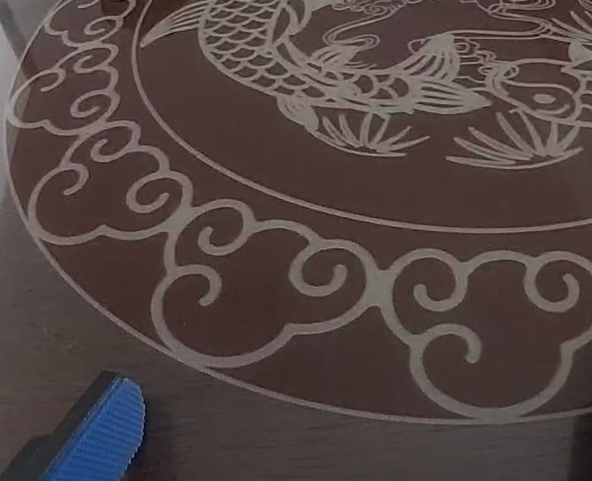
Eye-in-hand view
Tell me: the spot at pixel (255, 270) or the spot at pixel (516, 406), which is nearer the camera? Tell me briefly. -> The spot at pixel (516, 406).
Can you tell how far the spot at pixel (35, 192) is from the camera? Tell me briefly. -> That's 162 millimeters.
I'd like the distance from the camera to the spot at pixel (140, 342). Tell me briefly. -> Roughly 129 millimeters.
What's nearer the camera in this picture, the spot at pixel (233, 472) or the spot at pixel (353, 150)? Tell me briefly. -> The spot at pixel (233, 472) is nearer.
